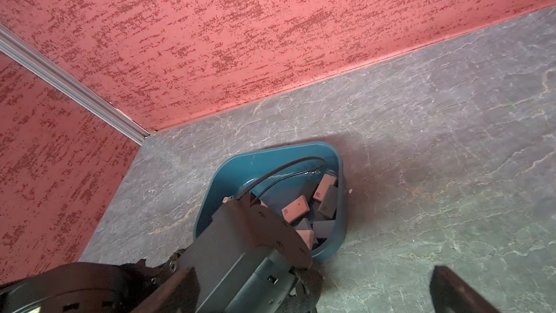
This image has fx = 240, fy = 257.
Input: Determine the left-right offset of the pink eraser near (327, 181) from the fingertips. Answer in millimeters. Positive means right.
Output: 22
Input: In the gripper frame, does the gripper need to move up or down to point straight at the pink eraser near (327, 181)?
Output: down
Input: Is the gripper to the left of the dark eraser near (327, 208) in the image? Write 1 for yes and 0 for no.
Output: 1
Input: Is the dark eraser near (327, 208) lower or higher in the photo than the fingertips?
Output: higher
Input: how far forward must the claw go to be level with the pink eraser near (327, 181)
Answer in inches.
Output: 10.6
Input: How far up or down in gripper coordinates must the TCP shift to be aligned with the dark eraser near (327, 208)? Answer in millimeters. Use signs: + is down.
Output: 153
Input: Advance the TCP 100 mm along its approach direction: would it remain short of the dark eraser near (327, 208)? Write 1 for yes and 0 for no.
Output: 1
